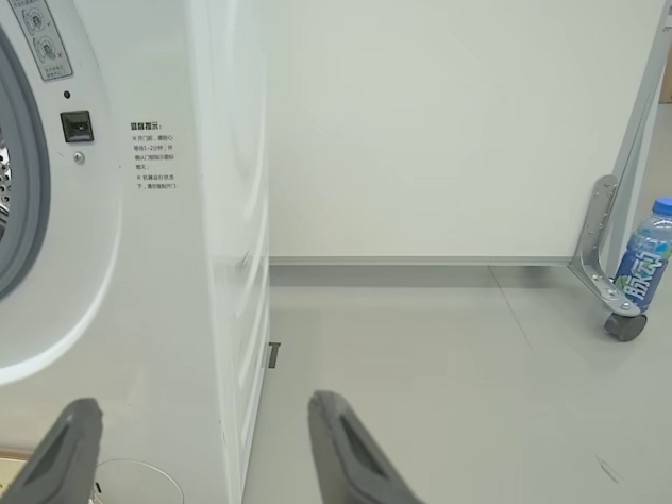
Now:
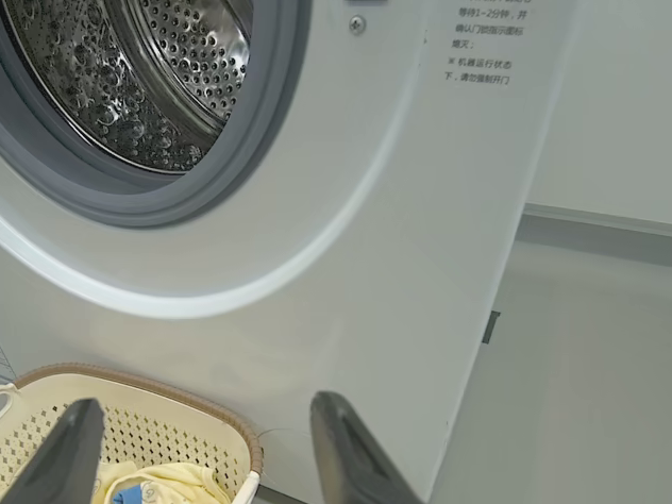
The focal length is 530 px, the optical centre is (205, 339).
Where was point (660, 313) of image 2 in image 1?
[397, 319]
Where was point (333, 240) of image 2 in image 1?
[101, 302]
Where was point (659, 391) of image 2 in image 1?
[401, 376]
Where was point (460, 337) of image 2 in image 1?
[204, 355]
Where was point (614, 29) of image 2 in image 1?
[314, 119]
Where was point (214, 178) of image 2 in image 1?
[5, 269]
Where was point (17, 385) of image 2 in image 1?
out of view
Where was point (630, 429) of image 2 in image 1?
[383, 408]
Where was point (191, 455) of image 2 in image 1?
out of view
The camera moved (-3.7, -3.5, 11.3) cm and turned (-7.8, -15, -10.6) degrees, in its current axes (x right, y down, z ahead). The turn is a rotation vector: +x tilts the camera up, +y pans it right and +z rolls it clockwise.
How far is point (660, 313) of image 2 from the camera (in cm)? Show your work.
Same point in image 1: (397, 319)
Lens distortion: too large to triangulate
Depth by eye ≈ 72.4 cm
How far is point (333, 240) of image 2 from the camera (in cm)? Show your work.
Same point in image 1: (101, 302)
Lens distortion: small
With the camera's turn undone = (101, 302) rotated by (7.8, 15, 10.6) degrees = (255, 224)
Shift in x = 255 - 333 = -78 px
Pixels from centre = 255 - 205 = 50 px
Depth = (focal length * move right - pixels from centre * move ahead) / shift = (530 * (-3.7) - 50 * 11.3) / (-78) = (-1961 - 565) / (-78) = -2526 / (-78) = 32.4 cm
